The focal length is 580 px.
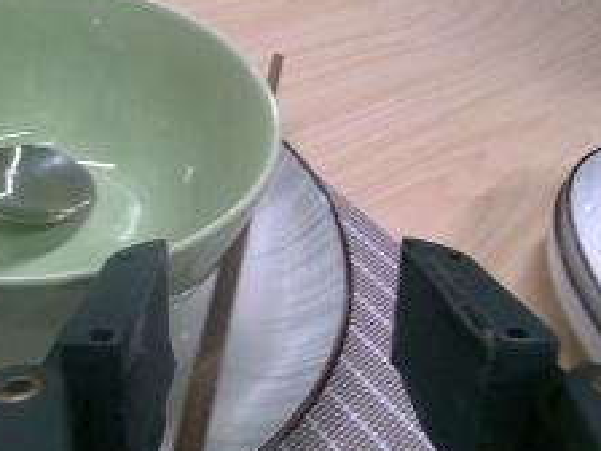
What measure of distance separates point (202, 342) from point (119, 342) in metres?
0.076

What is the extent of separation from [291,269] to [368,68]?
0.193 meters

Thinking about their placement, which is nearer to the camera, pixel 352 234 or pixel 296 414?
pixel 296 414

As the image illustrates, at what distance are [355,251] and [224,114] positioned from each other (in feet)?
0.289

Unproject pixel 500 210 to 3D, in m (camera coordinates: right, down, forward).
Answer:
(0.092, -0.006, 0.284)

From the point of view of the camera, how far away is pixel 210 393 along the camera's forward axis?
133 millimetres

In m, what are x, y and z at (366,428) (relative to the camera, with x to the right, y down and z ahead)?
(0.020, 0.063, 0.181)

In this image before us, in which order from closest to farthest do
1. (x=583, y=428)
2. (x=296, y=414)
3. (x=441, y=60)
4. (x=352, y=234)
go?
(x=583, y=428), (x=296, y=414), (x=352, y=234), (x=441, y=60)

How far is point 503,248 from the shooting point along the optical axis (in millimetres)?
265

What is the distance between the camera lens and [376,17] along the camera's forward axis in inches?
15.80

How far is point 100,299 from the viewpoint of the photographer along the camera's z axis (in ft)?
0.255

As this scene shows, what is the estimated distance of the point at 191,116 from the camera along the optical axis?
18.3cm

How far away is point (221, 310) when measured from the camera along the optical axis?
0.488ft

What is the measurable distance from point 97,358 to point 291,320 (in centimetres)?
11.4

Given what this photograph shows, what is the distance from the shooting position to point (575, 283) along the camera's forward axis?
0.207 metres

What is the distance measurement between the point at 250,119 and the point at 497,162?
0.622 ft

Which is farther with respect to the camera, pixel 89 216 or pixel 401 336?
pixel 89 216

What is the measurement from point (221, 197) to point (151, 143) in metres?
0.042

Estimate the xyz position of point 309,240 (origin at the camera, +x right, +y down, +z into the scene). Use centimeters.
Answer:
(0.3, 0.5, 19.5)

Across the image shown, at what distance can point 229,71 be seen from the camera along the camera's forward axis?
0.563 ft

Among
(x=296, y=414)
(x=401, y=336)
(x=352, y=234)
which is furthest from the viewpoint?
(x=352, y=234)

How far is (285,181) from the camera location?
212mm

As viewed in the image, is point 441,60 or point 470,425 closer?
point 470,425
